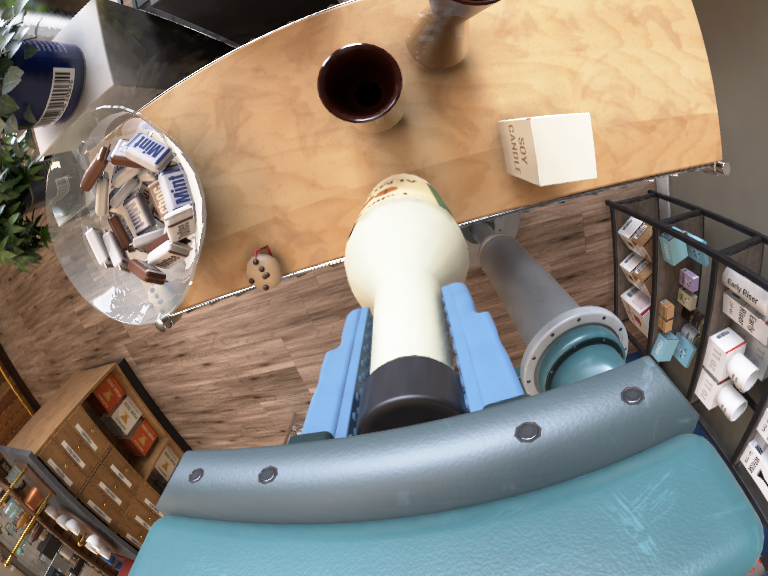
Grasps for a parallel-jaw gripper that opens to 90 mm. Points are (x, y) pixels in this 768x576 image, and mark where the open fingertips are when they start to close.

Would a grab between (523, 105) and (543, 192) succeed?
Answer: Yes

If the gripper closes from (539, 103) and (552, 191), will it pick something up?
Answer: Yes

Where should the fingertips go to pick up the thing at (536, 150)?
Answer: [[543, 104], [560, 188]]

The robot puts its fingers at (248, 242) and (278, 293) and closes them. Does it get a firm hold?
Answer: Yes

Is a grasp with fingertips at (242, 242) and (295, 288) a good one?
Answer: Yes

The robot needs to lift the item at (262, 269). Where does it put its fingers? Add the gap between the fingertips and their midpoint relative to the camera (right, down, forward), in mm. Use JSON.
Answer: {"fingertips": [[245, 249], [286, 287]], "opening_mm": 70, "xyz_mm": [-146, -24, 417]}

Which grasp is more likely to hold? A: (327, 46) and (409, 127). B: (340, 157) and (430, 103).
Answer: A

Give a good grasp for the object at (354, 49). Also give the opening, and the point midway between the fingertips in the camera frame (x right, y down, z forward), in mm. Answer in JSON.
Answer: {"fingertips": [[320, 119], [408, 60]], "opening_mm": 76, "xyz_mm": [-14, -140, 219]}

